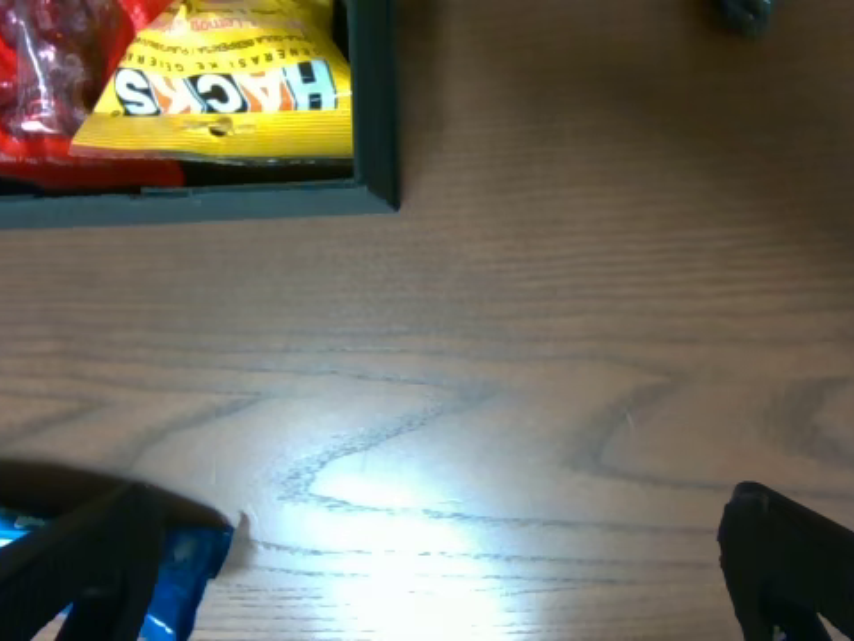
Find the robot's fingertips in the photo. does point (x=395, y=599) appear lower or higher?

lower

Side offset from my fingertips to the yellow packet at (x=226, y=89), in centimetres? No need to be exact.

left by 8 centimetres

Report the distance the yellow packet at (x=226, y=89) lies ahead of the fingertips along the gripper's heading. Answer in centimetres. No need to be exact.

~16 centimetres

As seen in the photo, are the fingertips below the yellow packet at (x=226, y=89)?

yes

